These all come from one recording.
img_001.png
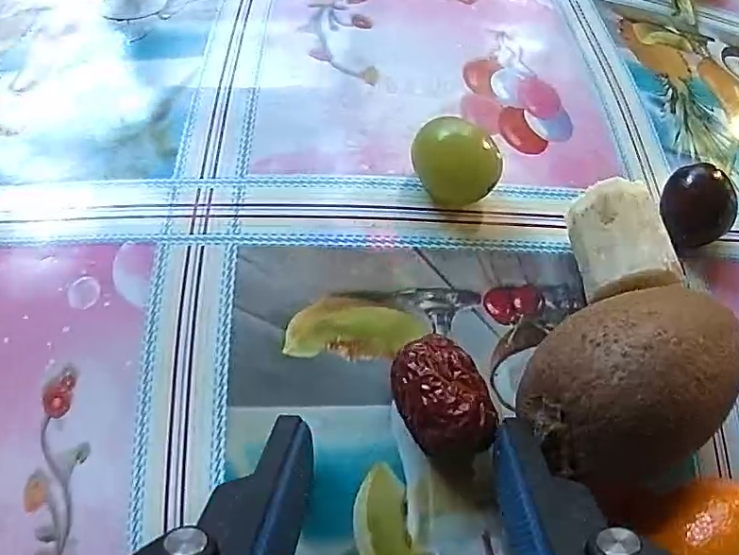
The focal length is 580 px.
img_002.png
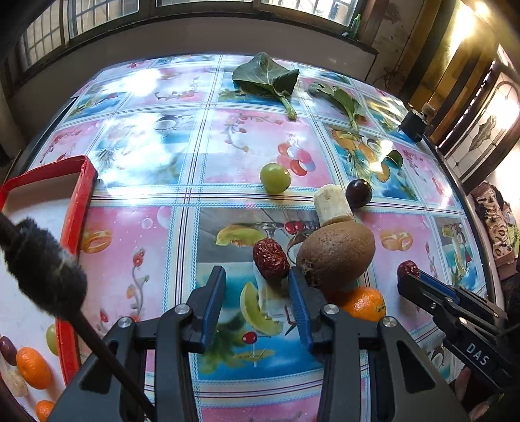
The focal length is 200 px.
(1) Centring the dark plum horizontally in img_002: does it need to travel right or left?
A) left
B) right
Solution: A
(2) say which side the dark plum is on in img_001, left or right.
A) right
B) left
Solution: A
